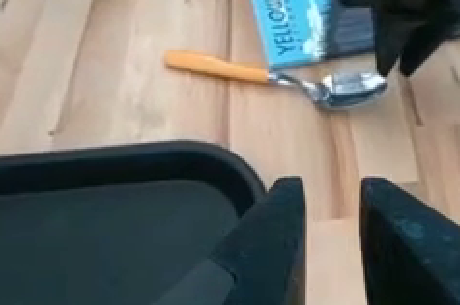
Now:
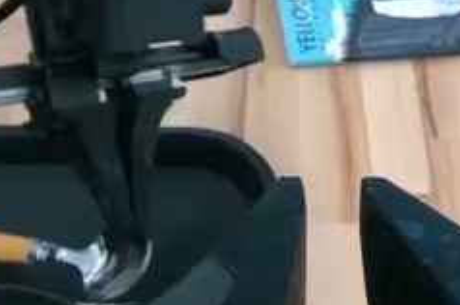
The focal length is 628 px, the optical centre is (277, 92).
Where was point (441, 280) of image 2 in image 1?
on the gripper
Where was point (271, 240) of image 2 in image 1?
on the gripper
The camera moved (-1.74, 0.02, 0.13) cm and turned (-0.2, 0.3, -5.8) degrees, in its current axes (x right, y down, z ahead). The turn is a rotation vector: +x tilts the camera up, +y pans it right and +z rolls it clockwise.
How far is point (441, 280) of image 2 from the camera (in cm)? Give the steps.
Match in image 1: it moves with the camera, so can't triangulate
Depth ≈ 7.0 cm
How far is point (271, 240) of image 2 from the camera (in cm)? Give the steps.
Match in image 1: it moves with the camera, so can't triangulate
Depth ≈ 7.9 cm
